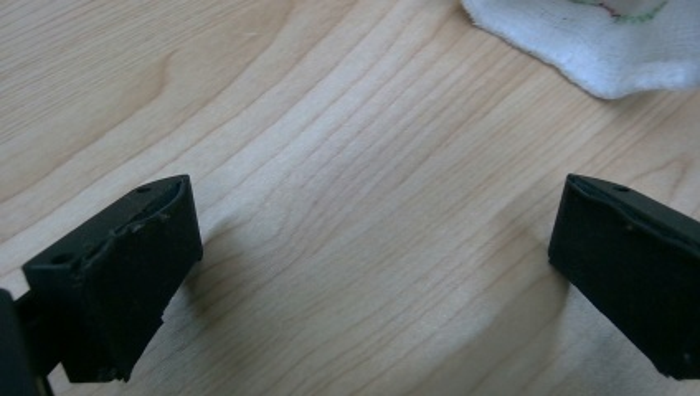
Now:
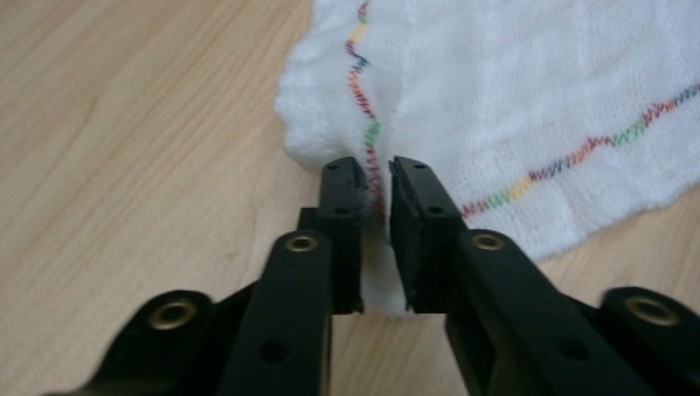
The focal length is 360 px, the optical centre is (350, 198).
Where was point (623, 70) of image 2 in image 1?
out of view
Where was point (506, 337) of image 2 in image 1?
on the gripper
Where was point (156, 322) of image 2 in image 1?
on the gripper
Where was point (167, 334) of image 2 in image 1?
on the gripper
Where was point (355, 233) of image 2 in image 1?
moved
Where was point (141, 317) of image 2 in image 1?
on the gripper
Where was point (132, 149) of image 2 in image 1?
out of view
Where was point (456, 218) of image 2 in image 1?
on the gripper
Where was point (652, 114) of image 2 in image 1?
out of view
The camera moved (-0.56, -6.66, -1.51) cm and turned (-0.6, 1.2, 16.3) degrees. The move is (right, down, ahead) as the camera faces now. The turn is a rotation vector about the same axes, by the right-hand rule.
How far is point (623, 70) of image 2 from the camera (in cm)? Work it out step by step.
Match in image 1: out of view, so can't triangulate
Depth ≈ 15.5 cm
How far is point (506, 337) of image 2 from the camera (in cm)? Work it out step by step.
Match in image 1: it moves with the camera, so can't triangulate
Depth ≈ 5.5 cm
